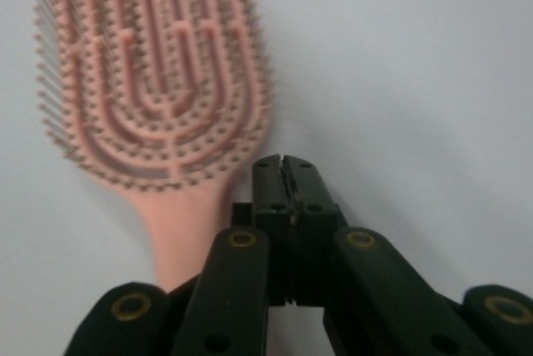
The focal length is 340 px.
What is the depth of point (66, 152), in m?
0.119
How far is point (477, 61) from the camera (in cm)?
13.7
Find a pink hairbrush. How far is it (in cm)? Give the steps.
Pixel: (151, 90)
Opposite edges: (51, 137), (267, 125)
Size in the image = √((267 − 51)² + (137 − 125)²) = 216 px
Real size ≈ 7.7 cm
Distance = focal length × real size ÷ size in the image = 340 × 7.7 ÷ 216 = 12.1 cm
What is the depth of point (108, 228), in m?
0.116
